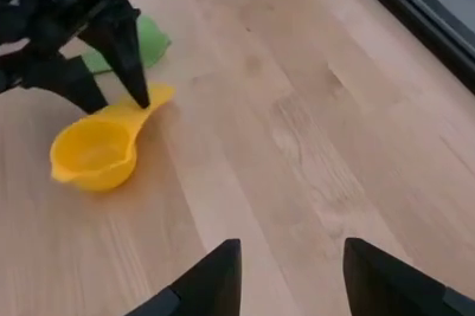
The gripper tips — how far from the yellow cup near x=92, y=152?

0.278 meters

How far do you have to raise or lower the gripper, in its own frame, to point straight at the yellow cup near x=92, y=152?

0.032 meters down

